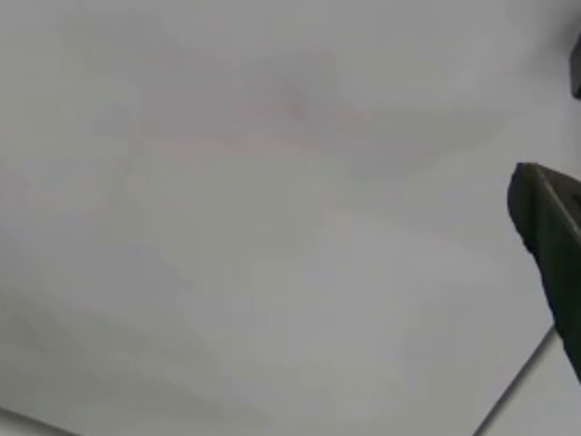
How far back from the lens is the spot at pixel (467, 81)? Give it in m. Roughly 0.256 m.
How far is the spot at pixel (395, 326) from where the picture was taken? Give it in m. Roughly 0.373 m.
Find the depth of the spot at pixel (397, 135). Give it in m. Roughly 0.281 m.
dist the spot at pixel (467, 81) to the spot at pixel (397, 135)? Give it in m. Roughly 0.036 m.
From the camera, how far is the spot at pixel (265, 77)? Give it in m. Roughly 0.275 m.
Need depth of the spot at pixel (81, 226) from the camera. Give it in m. Roughly 0.382 m.
